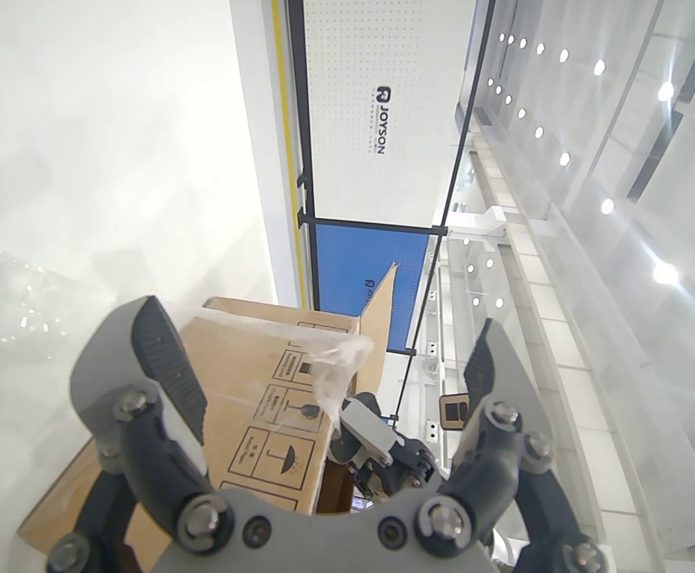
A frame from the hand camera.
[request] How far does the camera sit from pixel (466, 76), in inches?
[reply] Maybe 77.8 inches.
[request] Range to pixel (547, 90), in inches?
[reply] Pixel (547, 90) sits about 213.3 inches away.
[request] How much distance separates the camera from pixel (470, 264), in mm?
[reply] Estimated at 7011 millimetres.
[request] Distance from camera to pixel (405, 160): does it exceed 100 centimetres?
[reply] yes
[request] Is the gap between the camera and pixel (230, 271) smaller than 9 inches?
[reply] no
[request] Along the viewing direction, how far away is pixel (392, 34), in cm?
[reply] It's 182.7 centimetres away.
